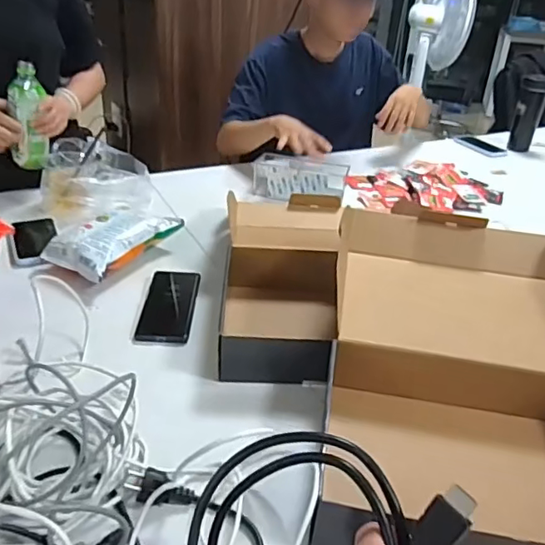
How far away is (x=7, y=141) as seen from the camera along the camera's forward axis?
1062 millimetres

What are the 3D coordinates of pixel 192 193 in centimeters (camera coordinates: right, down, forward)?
(-17.8, -17.9, 123.6)

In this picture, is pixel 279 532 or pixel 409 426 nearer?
pixel 279 532

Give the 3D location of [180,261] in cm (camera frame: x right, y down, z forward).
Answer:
(-16.3, -2.0, 99.0)

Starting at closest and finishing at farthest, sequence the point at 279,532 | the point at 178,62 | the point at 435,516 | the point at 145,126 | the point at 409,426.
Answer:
the point at 435,516 → the point at 279,532 → the point at 409,426 → the point at 178,62 → the point at 145,126

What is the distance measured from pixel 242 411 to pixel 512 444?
0.328 m

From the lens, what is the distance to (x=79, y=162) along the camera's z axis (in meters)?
1.094

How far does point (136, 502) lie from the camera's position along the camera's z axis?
571 mm

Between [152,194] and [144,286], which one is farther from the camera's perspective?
[152,194]

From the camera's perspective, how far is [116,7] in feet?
7.295

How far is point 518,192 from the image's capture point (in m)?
1.360

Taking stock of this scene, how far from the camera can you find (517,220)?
3.805ft

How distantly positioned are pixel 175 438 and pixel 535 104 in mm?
1442

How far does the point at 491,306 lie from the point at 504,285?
0.066m

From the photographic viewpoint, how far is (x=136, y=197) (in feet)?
3.829

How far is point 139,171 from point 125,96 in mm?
1422

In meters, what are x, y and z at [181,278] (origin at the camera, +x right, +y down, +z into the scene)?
(-0.147, 0.009, 0.905)

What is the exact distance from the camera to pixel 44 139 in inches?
43.03

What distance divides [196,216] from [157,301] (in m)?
0.319

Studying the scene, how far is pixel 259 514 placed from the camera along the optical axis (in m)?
0.560

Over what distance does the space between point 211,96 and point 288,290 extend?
1.413m

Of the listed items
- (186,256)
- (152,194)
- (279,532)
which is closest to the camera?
(279,532)

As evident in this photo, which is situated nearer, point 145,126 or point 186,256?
point 186,256
